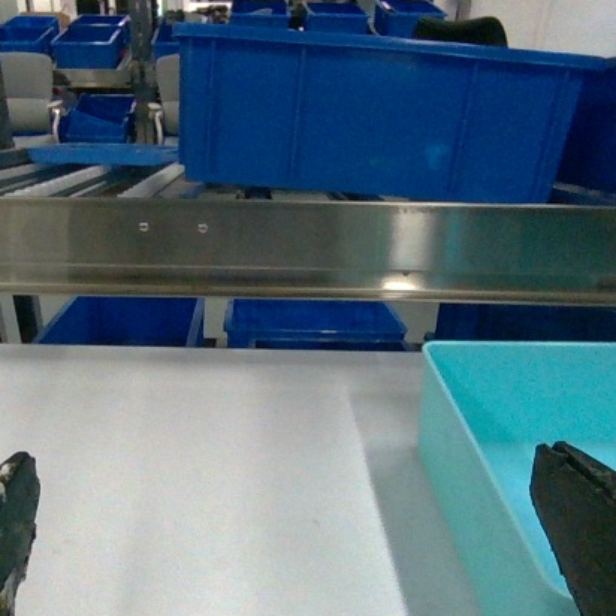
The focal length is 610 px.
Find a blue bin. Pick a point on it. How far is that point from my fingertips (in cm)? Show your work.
Where the fingertips would meet: pixel (289, 473), depth ≈ 10.0 cm
Blue bin: pixel (287, 108), depth ≈ 68.4 cm
Forward = object depth − fingertip depth = 68.4 − 10.0 = 58.4 cm
Right of the fingertips ≈ 4.9 cm
Down from the fingertips ≈ -28.0 cm
Total distance = √(forward² + right² + down²) = √(58.4² + 4.9² + (-28.0)²) = 65.0 cm
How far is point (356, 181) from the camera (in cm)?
71.6
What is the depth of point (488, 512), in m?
0.37
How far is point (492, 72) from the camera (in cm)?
65.9
